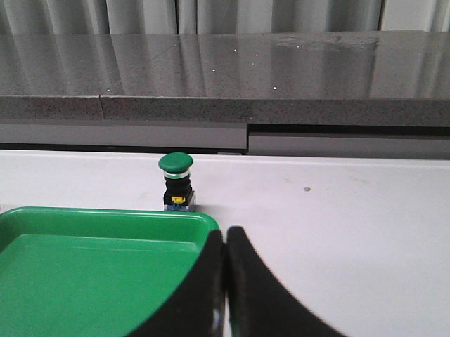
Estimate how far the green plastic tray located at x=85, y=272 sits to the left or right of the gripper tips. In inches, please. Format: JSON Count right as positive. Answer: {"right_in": -5.5}
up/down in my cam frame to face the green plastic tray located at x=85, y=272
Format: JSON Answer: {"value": "down"}
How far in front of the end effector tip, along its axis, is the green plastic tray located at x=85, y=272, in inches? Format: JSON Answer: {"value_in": 7.3}
